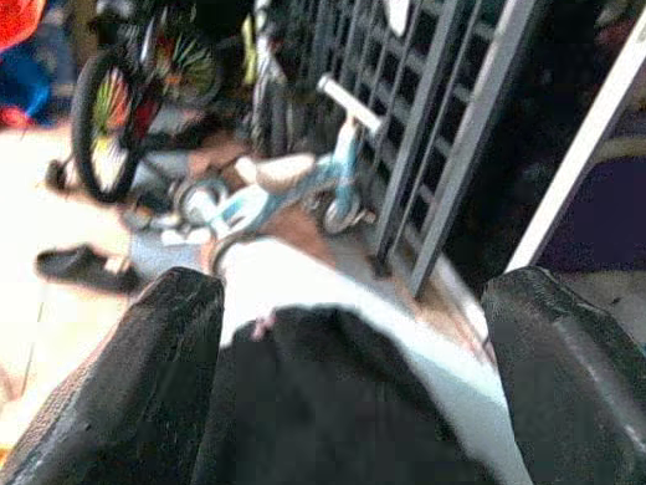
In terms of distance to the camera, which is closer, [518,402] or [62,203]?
[518,402]

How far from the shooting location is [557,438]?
2.84 inches

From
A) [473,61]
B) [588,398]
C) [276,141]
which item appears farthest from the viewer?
[276,141]

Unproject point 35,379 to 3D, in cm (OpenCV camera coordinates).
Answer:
(-54.6, 26.1, 93.9)

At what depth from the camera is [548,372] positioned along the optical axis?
75 mm

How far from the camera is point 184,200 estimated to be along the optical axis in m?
1.313

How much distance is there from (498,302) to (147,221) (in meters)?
1.287

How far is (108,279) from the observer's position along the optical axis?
111.2 cm

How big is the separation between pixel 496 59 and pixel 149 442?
103.4 centimetres

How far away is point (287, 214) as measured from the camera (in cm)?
136.6

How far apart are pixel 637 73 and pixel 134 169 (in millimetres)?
1132

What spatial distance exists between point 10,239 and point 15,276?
0.131 meters

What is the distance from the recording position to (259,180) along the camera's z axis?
1167 millimetres

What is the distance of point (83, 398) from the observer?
0.200 feet

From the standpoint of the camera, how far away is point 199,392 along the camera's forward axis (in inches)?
3.15

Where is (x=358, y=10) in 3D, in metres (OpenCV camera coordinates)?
(0.089, -0.589, 1.298)

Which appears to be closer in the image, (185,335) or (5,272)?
(185,335)

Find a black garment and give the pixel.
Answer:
(327, 449)
